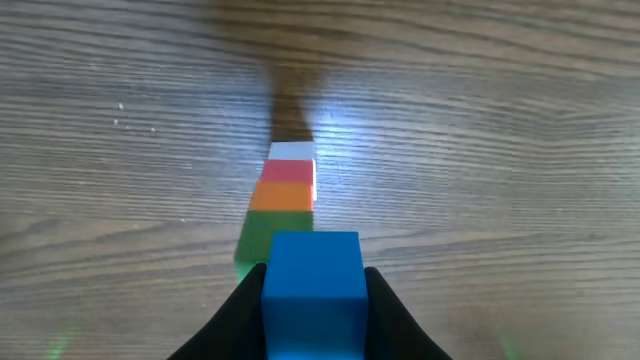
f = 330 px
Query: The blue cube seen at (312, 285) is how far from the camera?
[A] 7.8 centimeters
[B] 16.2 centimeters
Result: [A] 7.8 centimeters
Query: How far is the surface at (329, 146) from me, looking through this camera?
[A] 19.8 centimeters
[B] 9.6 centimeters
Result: [A] 19.8 centimeters
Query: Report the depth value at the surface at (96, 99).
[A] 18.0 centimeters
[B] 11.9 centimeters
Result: [A] 18.0 centimeters
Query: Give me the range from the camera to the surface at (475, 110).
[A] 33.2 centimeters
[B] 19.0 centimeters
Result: [B] 19.0 centimeters
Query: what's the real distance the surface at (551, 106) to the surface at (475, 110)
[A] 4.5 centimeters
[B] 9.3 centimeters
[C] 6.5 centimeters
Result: [A] 4.5 centimeters
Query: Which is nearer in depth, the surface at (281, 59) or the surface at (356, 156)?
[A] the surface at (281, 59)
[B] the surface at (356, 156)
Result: [A] the surface at (281, 59)
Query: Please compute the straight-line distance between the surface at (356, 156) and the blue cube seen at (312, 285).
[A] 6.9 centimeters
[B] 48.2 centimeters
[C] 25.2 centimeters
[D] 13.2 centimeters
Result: [D] 13.2 centimeters
